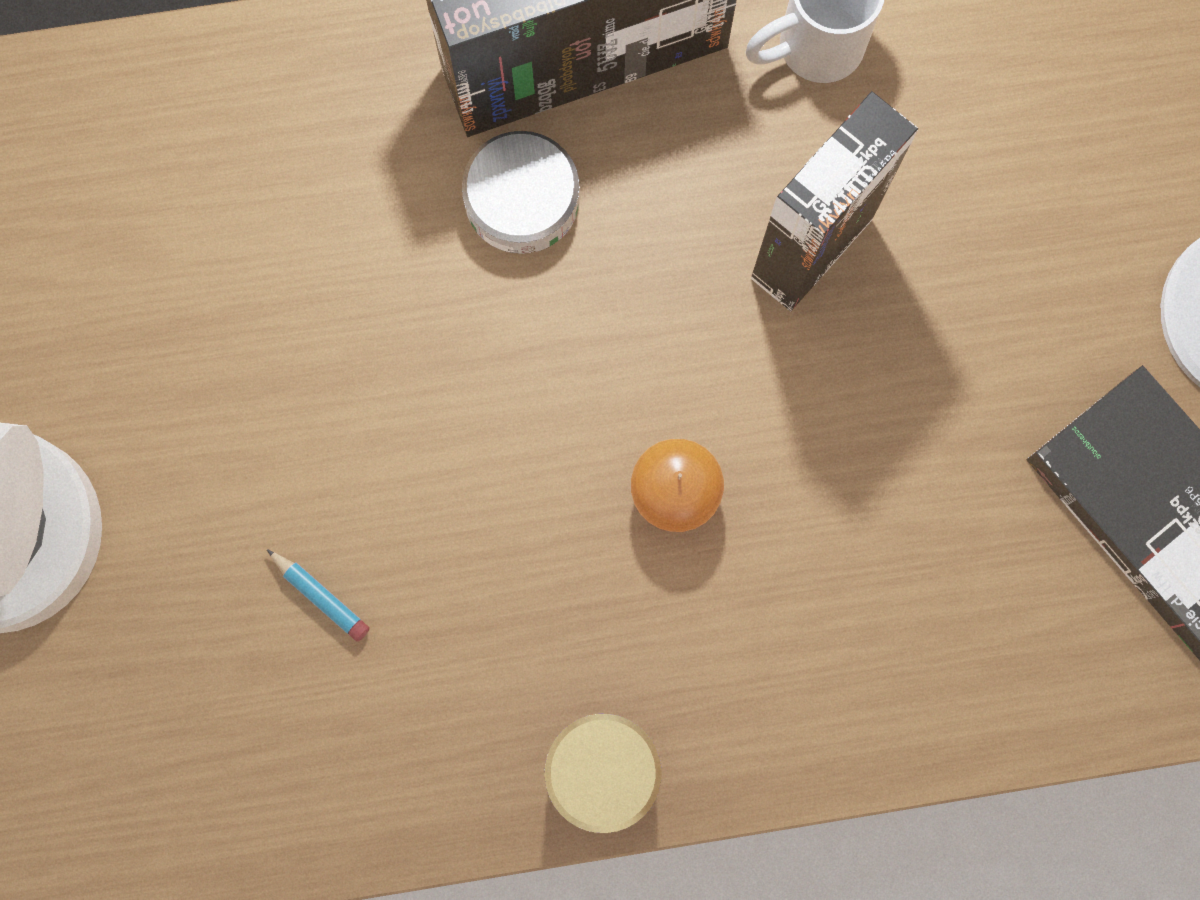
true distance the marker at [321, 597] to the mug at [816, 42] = 20.8 inches.
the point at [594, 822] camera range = 40.3 inches.
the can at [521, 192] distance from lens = 46.4 inches.
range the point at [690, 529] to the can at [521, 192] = 10.7 inches.
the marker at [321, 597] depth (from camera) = 45.1 inches.
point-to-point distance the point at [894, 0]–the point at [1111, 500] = 16.3 inches.
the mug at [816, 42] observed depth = 46.1 inches.
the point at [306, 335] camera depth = 47.1 inches.
